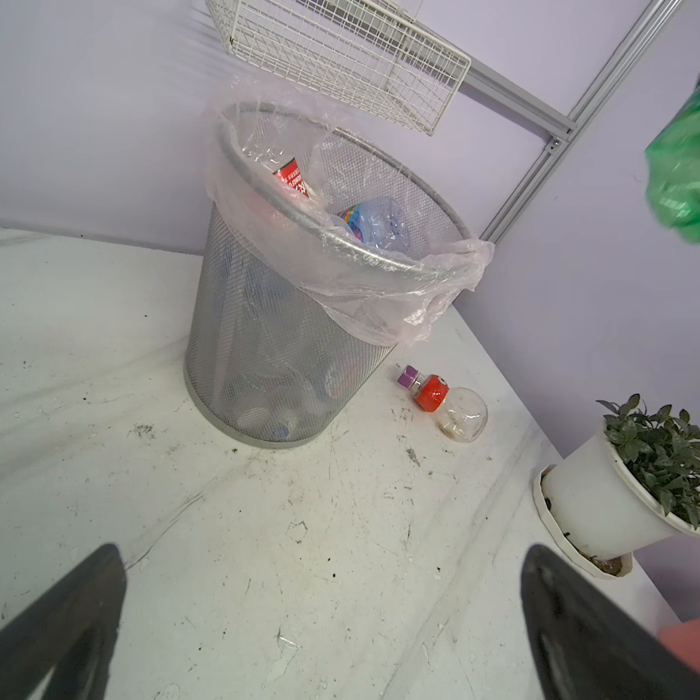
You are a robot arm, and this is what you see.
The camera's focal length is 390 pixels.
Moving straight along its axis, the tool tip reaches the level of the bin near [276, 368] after 10.6 in.
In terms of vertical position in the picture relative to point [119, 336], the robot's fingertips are further down.
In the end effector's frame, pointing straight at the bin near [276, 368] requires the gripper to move down.
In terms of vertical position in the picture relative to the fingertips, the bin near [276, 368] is further up.
